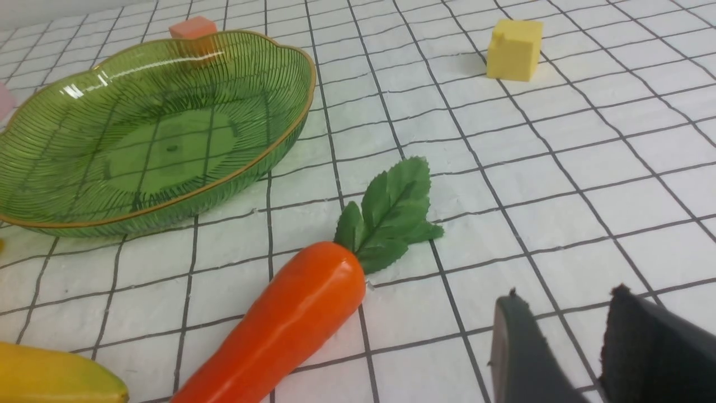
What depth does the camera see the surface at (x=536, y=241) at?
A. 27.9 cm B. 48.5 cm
A
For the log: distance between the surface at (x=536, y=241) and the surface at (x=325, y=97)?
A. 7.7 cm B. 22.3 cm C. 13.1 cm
B
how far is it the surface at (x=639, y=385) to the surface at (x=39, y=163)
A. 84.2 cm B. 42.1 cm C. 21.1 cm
B
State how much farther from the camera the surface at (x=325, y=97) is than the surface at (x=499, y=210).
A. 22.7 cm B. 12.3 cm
B
